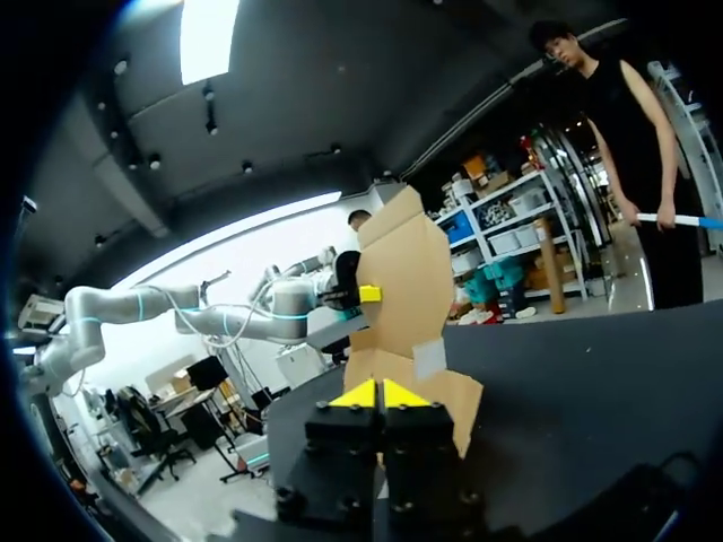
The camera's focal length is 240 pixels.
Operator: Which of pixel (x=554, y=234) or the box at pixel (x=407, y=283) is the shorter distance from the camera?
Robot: the box at pixel (x=407, y=283)
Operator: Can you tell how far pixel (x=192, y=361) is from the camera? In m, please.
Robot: 2.417m
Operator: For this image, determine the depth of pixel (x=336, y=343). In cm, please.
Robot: 148.5cm
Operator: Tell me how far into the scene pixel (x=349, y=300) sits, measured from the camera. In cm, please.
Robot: 45.7cm
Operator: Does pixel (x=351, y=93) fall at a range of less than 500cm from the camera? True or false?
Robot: true
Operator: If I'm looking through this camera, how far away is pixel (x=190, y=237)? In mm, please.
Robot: 2634mm
